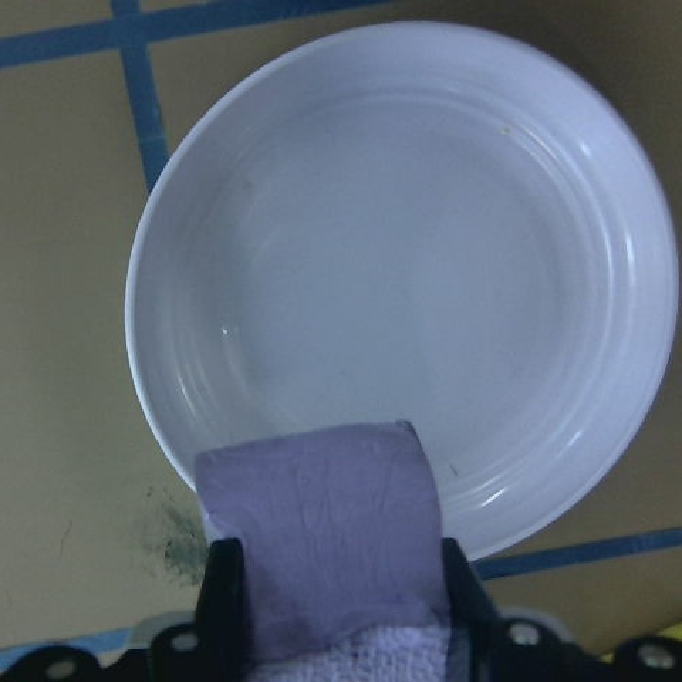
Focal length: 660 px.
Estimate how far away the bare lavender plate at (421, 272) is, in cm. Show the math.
Real span ≈ 19.5 cm
Edge pixels: (145, 209), (670, 344)
Span in the image = √((670 − 145)² + (344 − 209)²) = 542 px
Distance from the camera = focal length × real span / span in the image = 660 × 19.5 / 542 = 23.7 cm
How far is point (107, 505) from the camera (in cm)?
27.4
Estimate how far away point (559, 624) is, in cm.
29.7
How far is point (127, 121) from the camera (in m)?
0.238
